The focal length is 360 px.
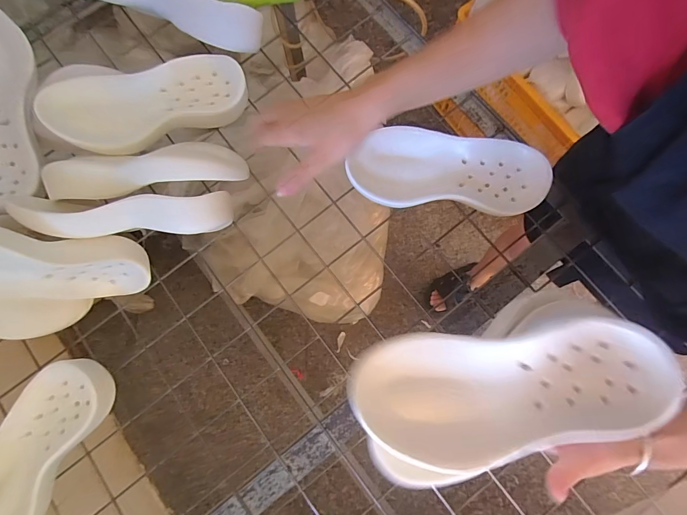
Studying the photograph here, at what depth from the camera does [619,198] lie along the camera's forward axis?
303 mm

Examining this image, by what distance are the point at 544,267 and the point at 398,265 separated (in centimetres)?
79.0

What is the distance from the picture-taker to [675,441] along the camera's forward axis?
12.21 inches

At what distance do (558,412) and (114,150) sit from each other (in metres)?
0.601

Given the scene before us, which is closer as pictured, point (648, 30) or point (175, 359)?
point (648, 30)

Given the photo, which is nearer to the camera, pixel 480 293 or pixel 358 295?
pixel 480 293

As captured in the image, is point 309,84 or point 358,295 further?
point 358,295

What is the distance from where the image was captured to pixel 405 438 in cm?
30.5

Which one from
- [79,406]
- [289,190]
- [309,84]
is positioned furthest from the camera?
[309,84]

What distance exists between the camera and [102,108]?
1.650ft

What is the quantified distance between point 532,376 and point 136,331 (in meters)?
1.292

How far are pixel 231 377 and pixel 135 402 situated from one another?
326mm

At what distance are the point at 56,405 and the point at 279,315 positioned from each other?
31.83 inches

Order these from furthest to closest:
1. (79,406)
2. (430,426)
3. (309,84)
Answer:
(309,84), (79,406), (430,426)

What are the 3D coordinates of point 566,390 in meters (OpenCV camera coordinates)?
(0.194, 0.116, 0.315)

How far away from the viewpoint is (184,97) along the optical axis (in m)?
0.519

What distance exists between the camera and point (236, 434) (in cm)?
119.0

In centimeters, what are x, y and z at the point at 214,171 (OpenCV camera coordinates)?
(-16.4, -10.9, 45.9)

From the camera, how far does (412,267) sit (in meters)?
1.273

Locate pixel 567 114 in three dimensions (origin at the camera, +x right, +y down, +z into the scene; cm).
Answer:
(58.9, -37.6, 95.0)

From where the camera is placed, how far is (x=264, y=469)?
46.3 cm

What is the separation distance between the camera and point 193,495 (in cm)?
114.6

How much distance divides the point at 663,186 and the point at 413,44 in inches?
16.61
